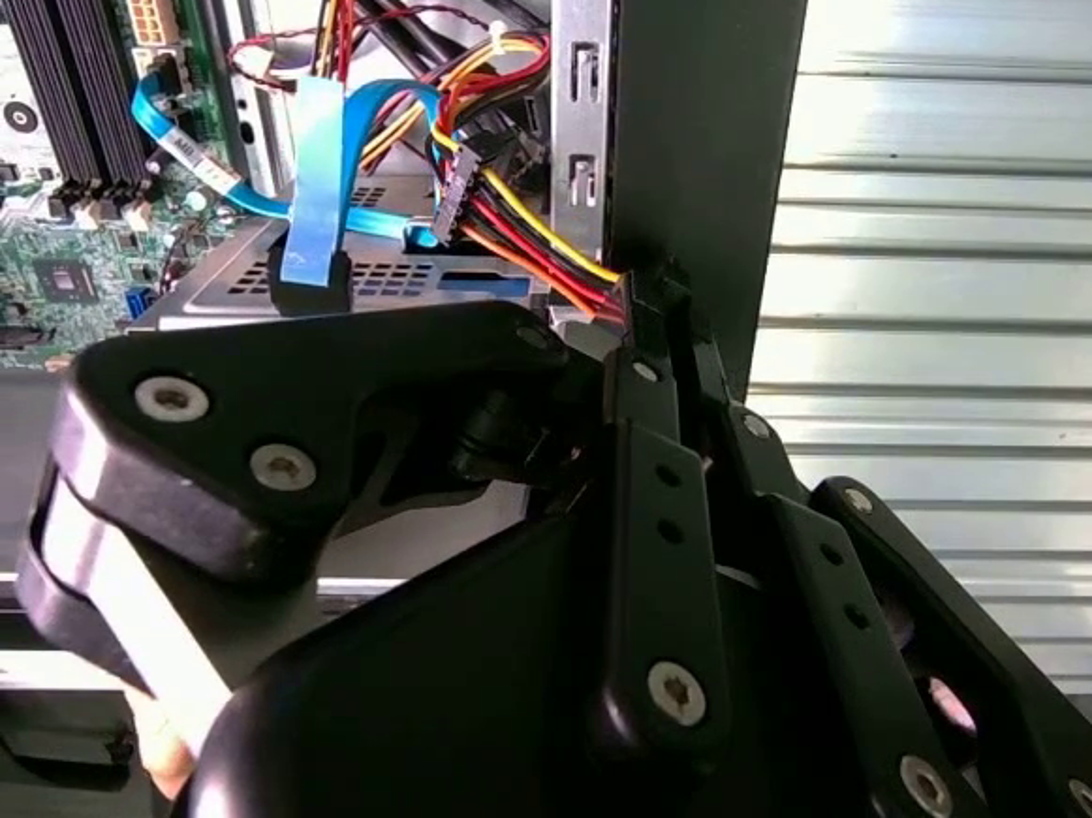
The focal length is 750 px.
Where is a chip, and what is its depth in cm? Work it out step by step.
Pixel: (64, 281)
Endpoints: (40, 281), (93, 281)
Span in pixels = 93 - 40 = 53 px
Physical span ≈ 2.3 cm
Distance = focal length × physical span / span in pixels = 750 × 2.3 / 53 = 32.5 cm
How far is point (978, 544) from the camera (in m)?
0.455
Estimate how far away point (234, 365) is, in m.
0.080
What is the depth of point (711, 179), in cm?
15.7
